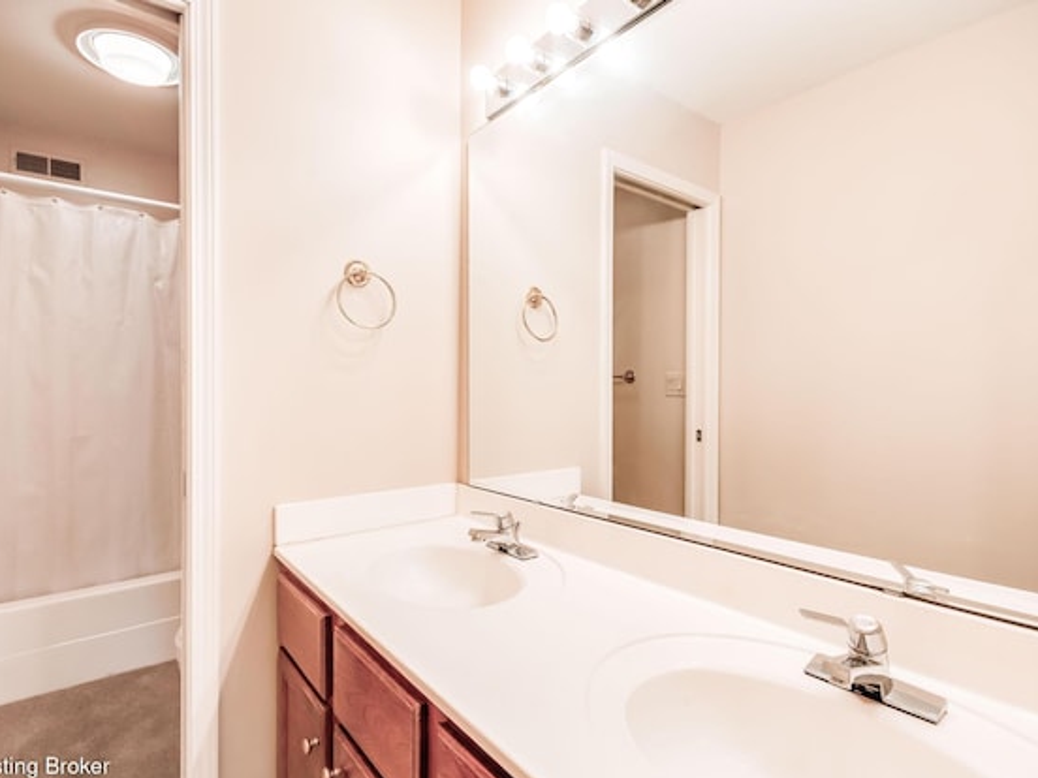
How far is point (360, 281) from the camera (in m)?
1.313
